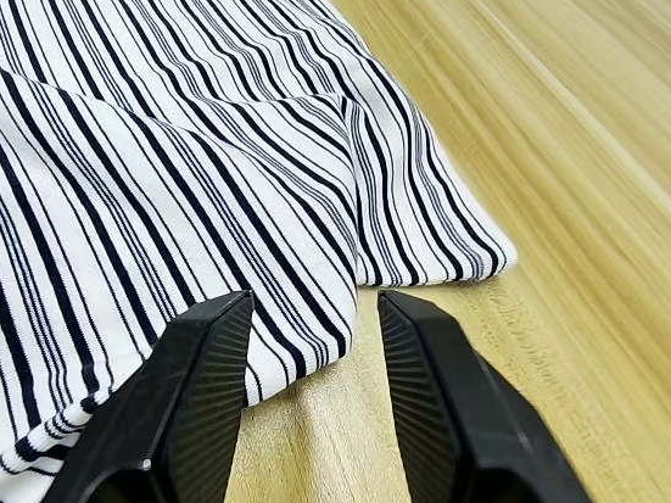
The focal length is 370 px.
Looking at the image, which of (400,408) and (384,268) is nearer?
(400,408)

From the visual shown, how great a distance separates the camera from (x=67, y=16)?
20.8 centimetres

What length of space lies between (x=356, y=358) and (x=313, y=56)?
18.6 centimetres

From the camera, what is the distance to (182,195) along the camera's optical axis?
0.151 m

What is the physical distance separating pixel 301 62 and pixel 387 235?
0.415 ft

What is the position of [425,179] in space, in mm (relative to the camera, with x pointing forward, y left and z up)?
(198, -47, 37)

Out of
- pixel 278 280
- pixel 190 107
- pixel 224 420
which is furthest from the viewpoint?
pixel 190 107

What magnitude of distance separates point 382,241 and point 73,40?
0.639 ft

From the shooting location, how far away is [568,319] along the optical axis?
173 mm

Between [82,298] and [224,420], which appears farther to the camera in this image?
[82,298]

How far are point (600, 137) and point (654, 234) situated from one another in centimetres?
8.5

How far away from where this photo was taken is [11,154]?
14.5cm

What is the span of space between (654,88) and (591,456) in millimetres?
355

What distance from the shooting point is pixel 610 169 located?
0.252m

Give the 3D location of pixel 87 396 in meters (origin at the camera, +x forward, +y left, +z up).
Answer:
(0.099, 0.070, -0.041)

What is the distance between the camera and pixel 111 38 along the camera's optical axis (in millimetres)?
206

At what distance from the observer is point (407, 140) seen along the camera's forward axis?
202 mm

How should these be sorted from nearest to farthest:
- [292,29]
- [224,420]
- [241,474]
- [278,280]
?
[224,420] → [241,474] → [278,280] → [292,29]

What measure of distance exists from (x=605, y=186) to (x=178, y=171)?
9.81 inches

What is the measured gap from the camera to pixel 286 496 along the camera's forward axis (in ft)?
0.355

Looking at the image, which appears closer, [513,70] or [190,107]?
[190,107]

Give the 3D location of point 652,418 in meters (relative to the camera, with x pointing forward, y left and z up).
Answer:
(0.154, -0.133, -0.070)

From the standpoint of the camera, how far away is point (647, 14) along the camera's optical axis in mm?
456
